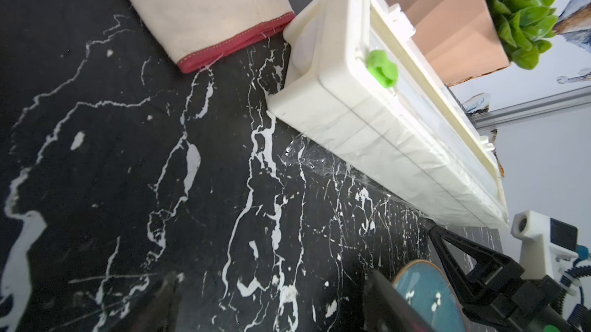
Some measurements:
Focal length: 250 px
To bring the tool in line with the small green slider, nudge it right.
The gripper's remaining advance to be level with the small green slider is 79 millimeters.
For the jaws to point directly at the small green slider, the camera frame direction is up.
